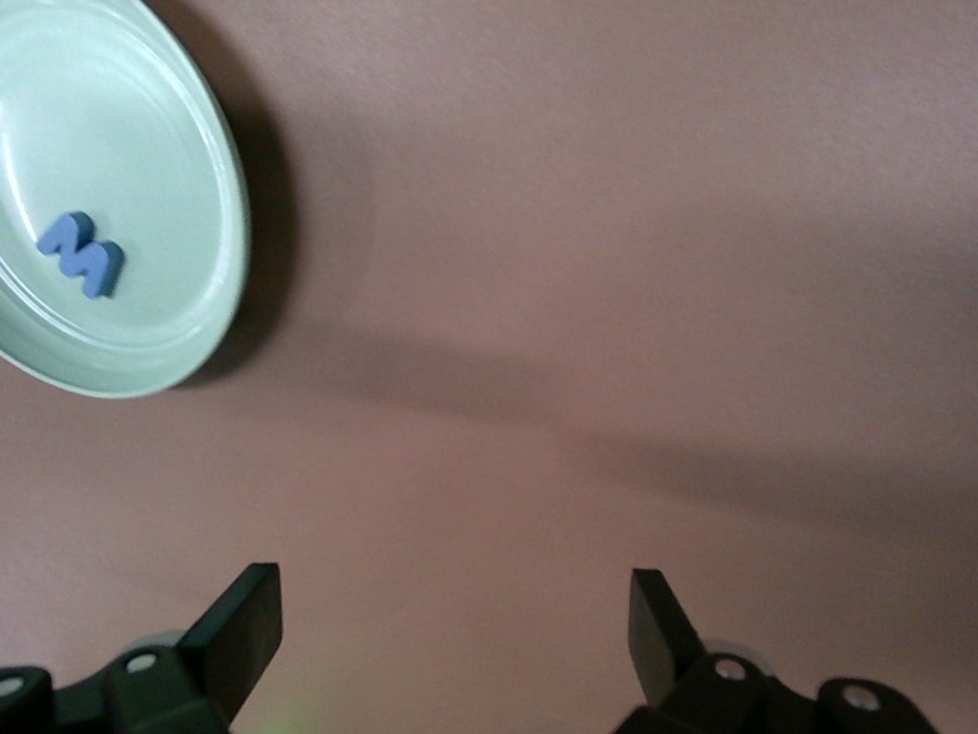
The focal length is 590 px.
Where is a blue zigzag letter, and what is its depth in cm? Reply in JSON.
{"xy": [97, 260], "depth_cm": 28.9}
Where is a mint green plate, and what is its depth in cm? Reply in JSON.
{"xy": [113, 129], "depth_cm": 27.1}
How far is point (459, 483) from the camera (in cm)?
30.5
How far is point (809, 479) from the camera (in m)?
0.265
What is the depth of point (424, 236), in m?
0.261
